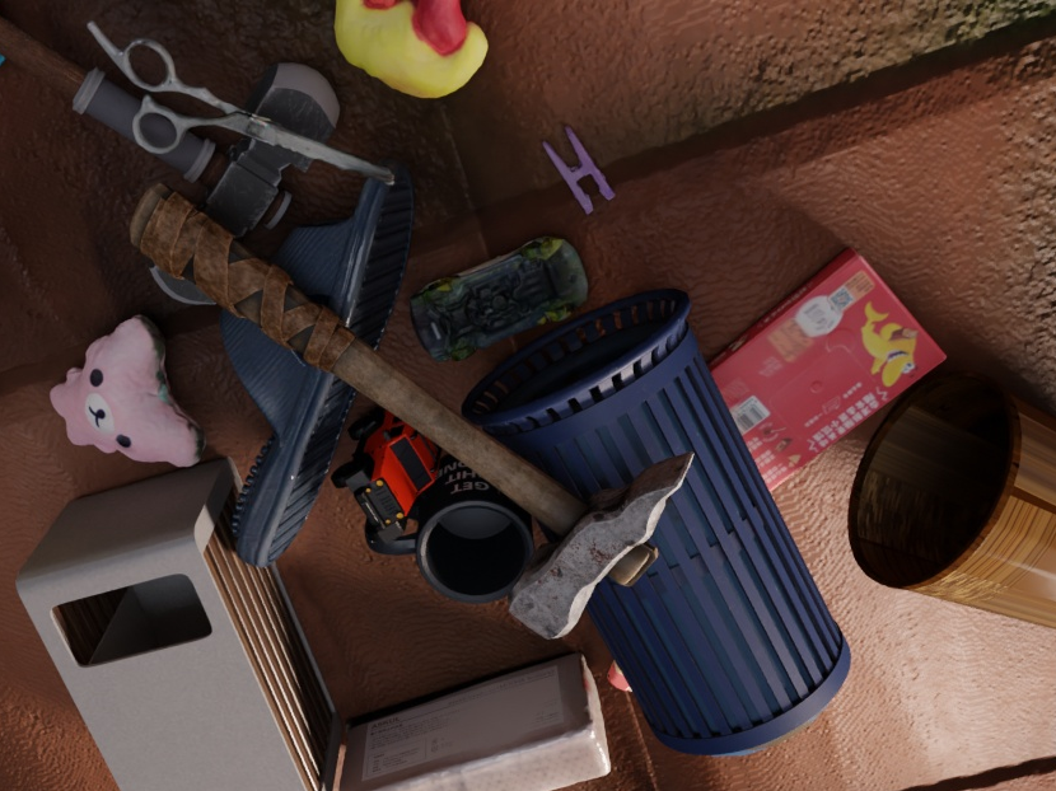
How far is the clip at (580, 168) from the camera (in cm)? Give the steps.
Edge pixels: (564, 128), (612, 200)
True size: about 5.0 cm
Size in pixels = sqrt((612 - 564)^2 + (200 - 128)^2) = 87 px
Focal length: about 1170 px
Depth = focal length * true size / size in pixels = 1170 * 5.0 / 87 = 67.2 cm
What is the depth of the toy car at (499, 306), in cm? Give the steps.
Edge pixels: (417, 333), (584, 265)
True size: about 10.7 cm
Size in pixels = sqrt((584 - 417)^2 + (333 - 265)^2) = 180 px
Depth = focal length * true size / size in pixels = 1170 * 10.7 / 180 = 69.5 cm
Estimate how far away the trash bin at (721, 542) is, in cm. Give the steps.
Edge pixels: (563, 325), (772, 742)
True size: about 27.2 cm
Size in pixels = sqrt((772 - 563)^2 + (742 - 325)^2) = 466 px
Depth = focal length * true size / size in pixels = 1170 * 27.2 / 466 = 68.3 cm
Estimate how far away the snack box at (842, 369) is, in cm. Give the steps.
Edge pixels: (738, 429), (902, 303)
True size: about 12.6 cm
Size in pixels = sqrt((902 - 738)^2 + (429 - 303)^2) = 207 px
Depth = focal length * true size / size in pixels = 1170 * 12.6 / 207 = 71.2 cm
